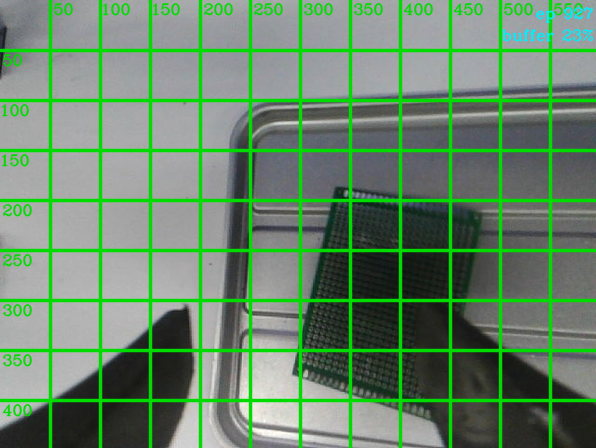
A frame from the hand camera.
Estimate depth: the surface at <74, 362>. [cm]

Around 21.9 cm

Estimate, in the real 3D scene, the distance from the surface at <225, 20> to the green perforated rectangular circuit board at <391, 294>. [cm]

Around 15.7 cm

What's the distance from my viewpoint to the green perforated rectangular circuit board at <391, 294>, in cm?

Around 18.9 cm

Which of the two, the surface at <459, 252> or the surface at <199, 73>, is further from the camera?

The surface at <199, 73>

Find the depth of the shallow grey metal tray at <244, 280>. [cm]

Around 20.5 cm

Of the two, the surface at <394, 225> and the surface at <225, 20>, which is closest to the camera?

The surface at <394, 225>

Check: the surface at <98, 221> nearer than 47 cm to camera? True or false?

True

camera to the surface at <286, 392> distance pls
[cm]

Around 19.3 cm

